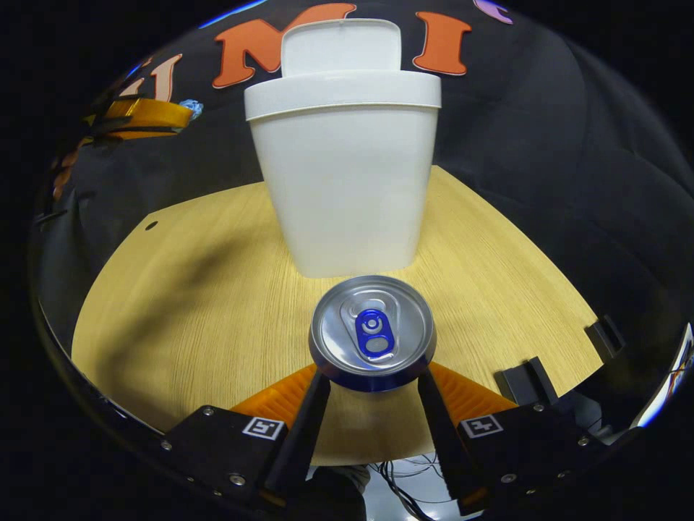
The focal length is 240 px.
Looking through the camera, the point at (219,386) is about 5.9 inches away.
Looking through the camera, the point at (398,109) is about 5.2 inches away.
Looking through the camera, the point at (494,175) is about 21.1 inches away.
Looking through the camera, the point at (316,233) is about 8.4 inches away.
